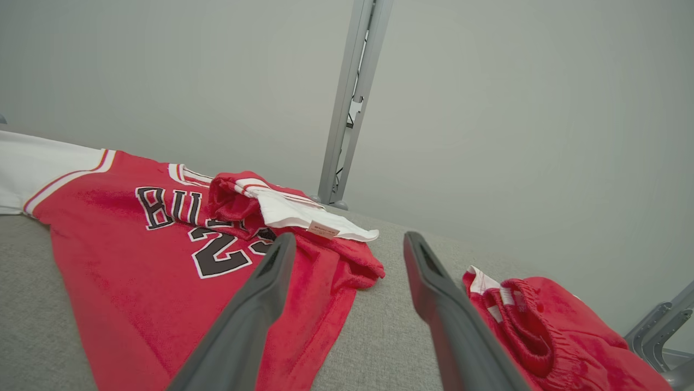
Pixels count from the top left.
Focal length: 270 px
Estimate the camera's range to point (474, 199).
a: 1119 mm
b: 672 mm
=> b
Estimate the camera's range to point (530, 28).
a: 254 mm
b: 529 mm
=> b
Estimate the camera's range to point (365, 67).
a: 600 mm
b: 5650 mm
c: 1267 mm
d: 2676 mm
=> a
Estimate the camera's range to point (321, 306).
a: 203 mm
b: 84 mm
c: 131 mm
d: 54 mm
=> a
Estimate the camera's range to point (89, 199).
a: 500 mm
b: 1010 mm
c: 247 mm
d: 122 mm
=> c
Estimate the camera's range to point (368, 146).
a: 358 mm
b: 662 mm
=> b
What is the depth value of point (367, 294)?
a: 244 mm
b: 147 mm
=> a
